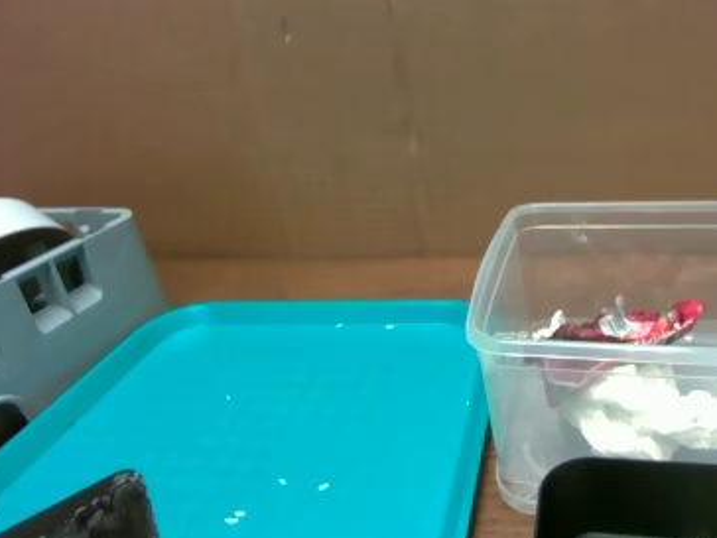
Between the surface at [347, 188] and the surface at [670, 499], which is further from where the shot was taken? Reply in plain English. Seen from the camera, of the surface at [670, 499] and the surface at [347, 188] the further one is the surface at [347, 188].
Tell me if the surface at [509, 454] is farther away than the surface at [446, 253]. nope
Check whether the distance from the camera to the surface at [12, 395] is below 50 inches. yep
